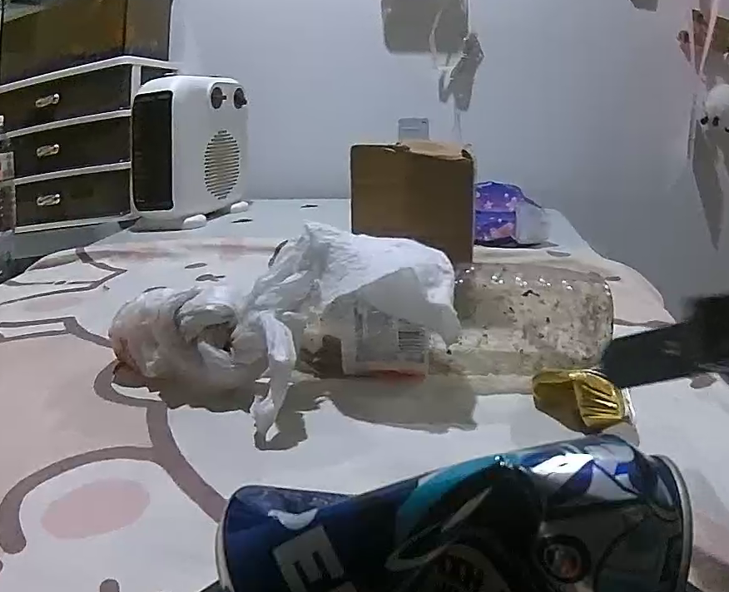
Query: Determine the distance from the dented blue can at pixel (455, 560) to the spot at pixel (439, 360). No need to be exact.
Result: 0.24 metres
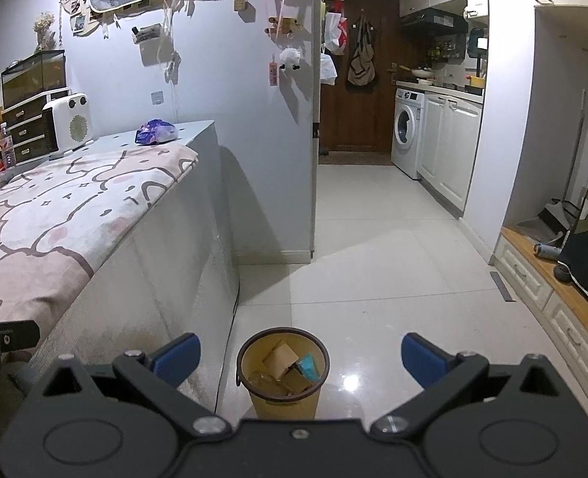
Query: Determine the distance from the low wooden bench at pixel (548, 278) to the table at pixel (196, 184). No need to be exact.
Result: 1.51 metres
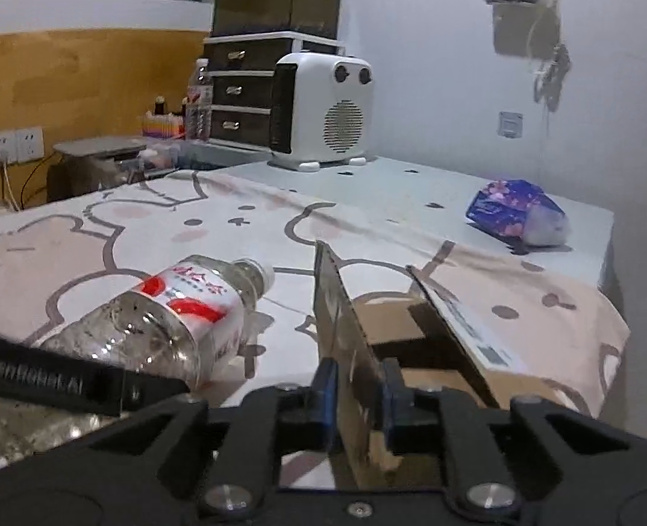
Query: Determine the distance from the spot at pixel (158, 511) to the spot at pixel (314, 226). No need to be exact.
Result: 0.50 metres
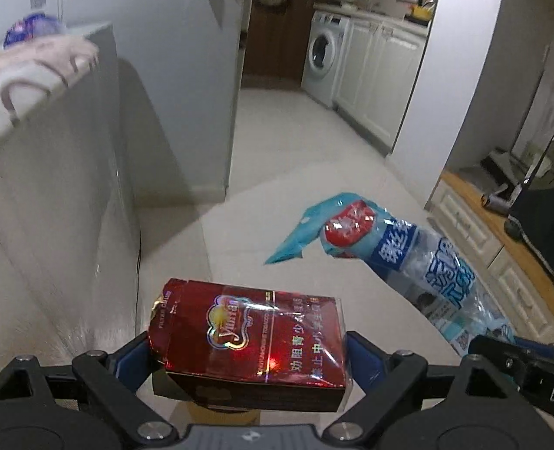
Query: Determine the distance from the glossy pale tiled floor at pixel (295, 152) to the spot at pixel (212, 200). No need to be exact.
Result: 0.71 metres
